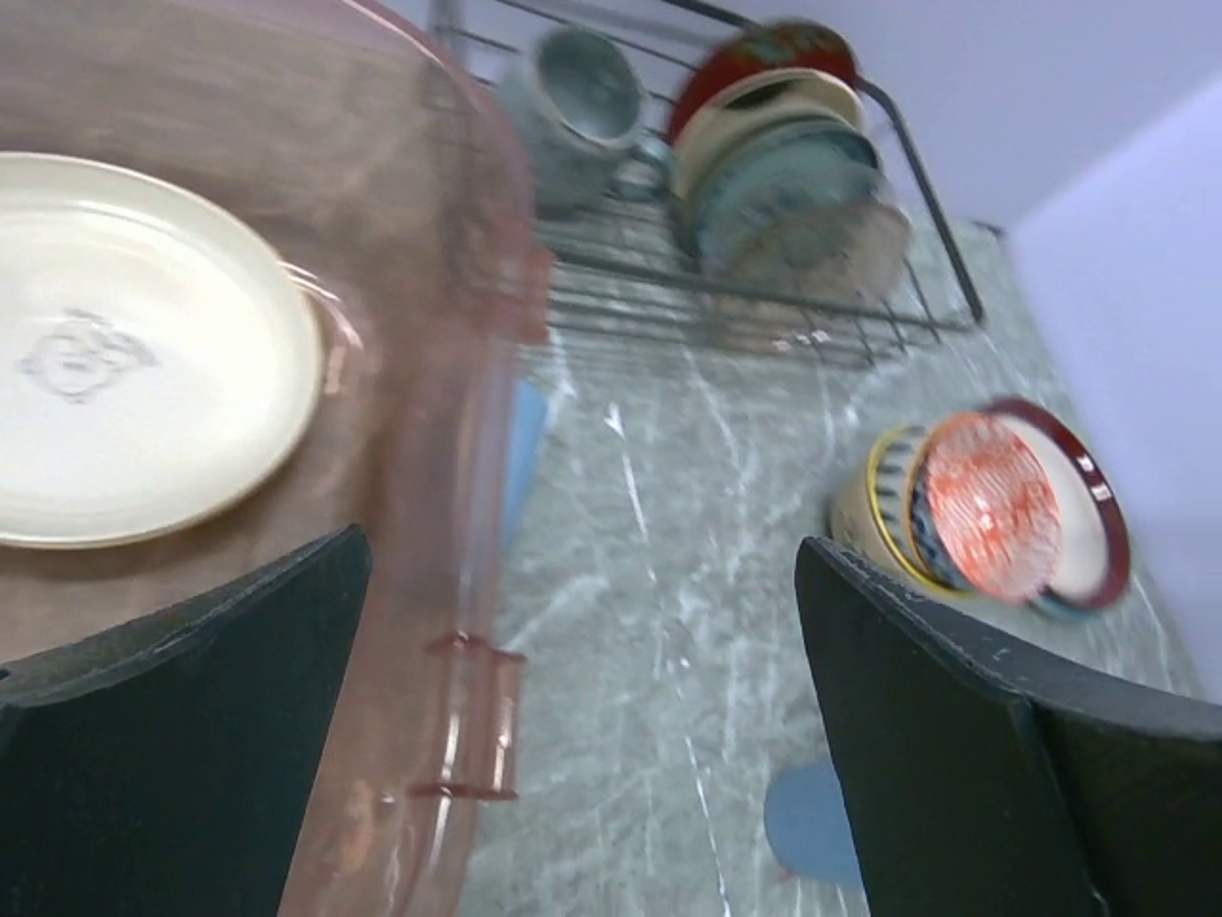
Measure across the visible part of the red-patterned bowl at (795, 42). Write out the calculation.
Physical size ≈ 12.9 cm
Edges: (677, 96), (847, 42)
Size in pixels = √((847 - 677)² + (96 - 42)²) = 178 px
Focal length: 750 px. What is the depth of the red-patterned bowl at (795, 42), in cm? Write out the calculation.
Distance from the camera = focal length · physical size / size in pixels = 750 · 12.9 / 178 = 54.4 cm
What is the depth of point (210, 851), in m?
0.094
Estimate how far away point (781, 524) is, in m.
0.532
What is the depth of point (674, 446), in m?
0.514
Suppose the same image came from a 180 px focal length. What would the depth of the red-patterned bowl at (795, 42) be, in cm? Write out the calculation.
Distance from the camera = focal length · physical size / size in pixels = 180 · 12.9 / 178 = 13.0 cm
